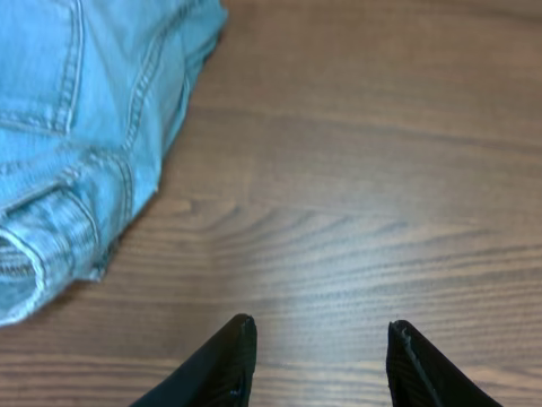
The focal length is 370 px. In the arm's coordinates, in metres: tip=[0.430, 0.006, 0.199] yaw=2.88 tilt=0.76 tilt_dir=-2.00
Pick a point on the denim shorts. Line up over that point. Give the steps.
Denim shorts: at (81, 67)
Where the gripper would land: (280, 320)
Gap right in the image: about -0.161 m
Gap up in the image: about 0.179 m
Image right, in the arm's axes = (cos(yaw), sin(yaw)) = (cos(2.88), sin(2.88)) = (-0.966, 0.259)
Image up, in the arm's axes = (-sin(yaw), cos(yaw)) = (-0.259, -0.966)
Move = gap right * image right + gap up * image up = -0.161 * (-0.966, 0.259) + 0.179 * (-0.259, -0.966) = (0.109, -0.215) m
Goal = tip + move = (0.430, 0.006) + (0.109, -0.215) = (0.539, -0.209) m
Length of the move = sqrt(0.109^2 + (-0.215)^2) = 0.241 m
Lined up already (within 0.02 m)? 0.241 >= 0.02, so no
